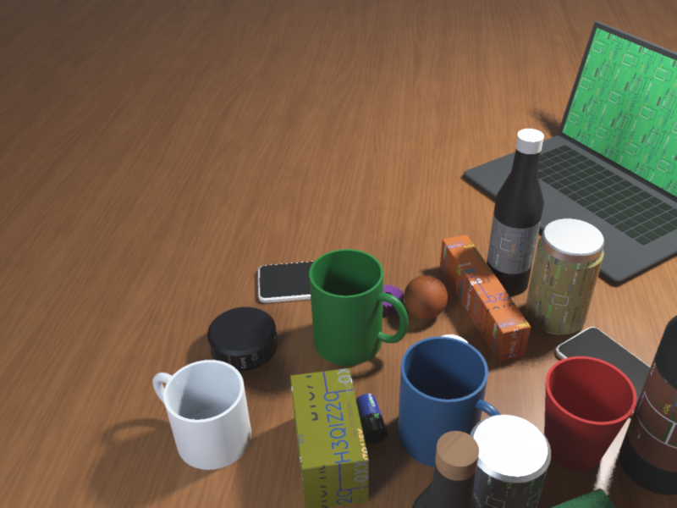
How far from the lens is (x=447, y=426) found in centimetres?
71.2

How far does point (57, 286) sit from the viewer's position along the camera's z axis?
0.999 metres

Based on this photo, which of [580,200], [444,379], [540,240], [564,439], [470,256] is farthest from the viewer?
[580,200]

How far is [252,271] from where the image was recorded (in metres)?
1.015

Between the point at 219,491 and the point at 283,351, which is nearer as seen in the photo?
the point at 219,491

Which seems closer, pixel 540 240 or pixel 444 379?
pixel 444 379

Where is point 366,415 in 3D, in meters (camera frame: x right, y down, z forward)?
(0.030, 0.178, 0.782)

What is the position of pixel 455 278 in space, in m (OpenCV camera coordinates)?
(0.158, 0.033, 0.958)

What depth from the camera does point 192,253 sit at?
1.049m

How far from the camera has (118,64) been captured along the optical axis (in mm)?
1575

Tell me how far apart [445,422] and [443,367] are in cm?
8.6

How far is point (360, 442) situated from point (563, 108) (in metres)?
0.916

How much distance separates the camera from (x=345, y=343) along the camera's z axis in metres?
0.847

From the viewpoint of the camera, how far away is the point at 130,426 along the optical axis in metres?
0.808

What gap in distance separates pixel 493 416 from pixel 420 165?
2.070 feet

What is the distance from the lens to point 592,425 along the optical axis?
0.681 metres

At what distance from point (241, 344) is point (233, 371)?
9.5cm

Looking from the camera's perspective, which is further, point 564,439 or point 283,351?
point 283,351

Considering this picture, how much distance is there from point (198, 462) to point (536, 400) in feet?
1.279

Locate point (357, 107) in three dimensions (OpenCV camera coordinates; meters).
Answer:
(0.037, -0.289, 1.394)

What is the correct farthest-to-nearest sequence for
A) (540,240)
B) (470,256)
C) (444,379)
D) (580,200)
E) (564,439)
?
(580,200), (470,256), (540,240), (444,379), (564,439)

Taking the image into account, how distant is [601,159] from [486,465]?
2.420 feet

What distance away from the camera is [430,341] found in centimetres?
75.5
